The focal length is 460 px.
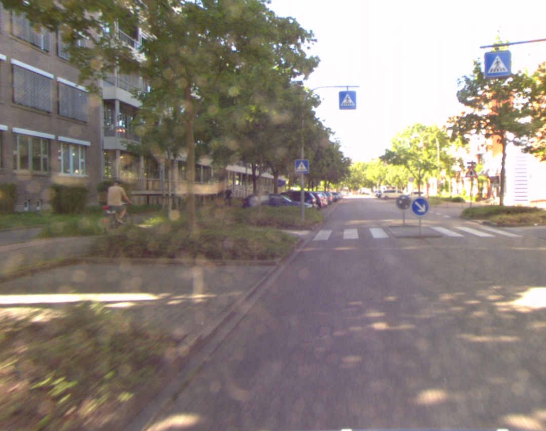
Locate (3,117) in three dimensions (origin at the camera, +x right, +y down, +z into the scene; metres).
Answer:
(-13.12, -5.02, 25.73)

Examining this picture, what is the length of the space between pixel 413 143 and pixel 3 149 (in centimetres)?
4652

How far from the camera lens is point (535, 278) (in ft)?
24.3

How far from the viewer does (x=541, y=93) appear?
18316mm

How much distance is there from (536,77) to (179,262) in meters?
20.9

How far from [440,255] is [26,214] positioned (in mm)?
20259

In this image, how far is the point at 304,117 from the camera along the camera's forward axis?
1892cm

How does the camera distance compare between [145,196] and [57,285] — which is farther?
[145,196]

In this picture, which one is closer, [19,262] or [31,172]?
[19,262]

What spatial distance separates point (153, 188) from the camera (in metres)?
43.6

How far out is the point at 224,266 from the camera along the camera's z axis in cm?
1019

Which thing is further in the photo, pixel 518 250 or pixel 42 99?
pixel 42 99

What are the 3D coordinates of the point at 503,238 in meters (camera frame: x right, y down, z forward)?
(7.37, 0.71, 13.58)

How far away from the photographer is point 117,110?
1372 inches

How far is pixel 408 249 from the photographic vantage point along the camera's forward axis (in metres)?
11.7

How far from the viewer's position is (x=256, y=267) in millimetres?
10031

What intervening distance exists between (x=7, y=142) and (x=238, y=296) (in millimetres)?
22861

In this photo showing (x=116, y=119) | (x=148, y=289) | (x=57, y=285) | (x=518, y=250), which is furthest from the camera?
(x=116, y=119)

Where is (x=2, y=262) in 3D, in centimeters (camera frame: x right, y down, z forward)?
(-554, 97, 1098)

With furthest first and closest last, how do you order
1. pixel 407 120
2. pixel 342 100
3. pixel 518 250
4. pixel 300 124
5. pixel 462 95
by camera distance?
pixel 407 120, pixel 462 95, pixel 300 124, pixel 342 100, pixel 518 250

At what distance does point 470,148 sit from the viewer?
5983 centimetres

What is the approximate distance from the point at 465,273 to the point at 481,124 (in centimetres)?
2115

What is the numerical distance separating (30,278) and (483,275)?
836 cm
